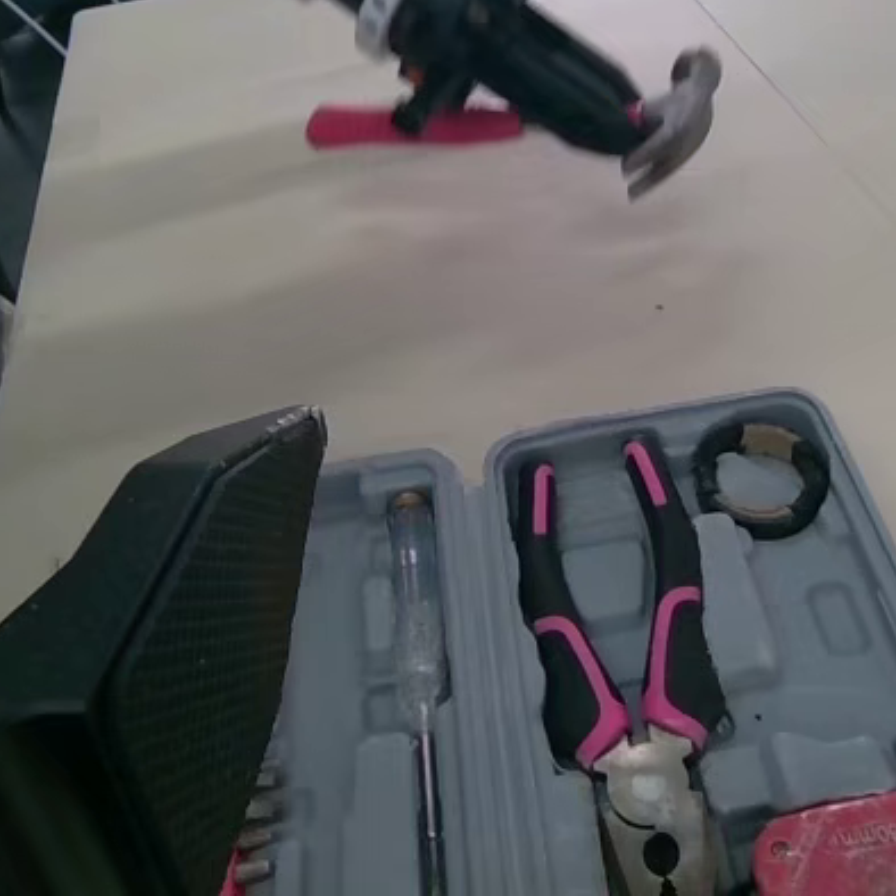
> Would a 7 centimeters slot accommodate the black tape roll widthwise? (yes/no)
yes
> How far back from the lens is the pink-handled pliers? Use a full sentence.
Seen from the camera, the pink-handled pliers lies at a depth of 23 centimeters.
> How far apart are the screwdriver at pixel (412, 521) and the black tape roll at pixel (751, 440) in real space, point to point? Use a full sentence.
The straight-line distance between the screwdriver at pixel (412, 521) and the black tape roll at pixel (751, 440) is 12 centimeters.
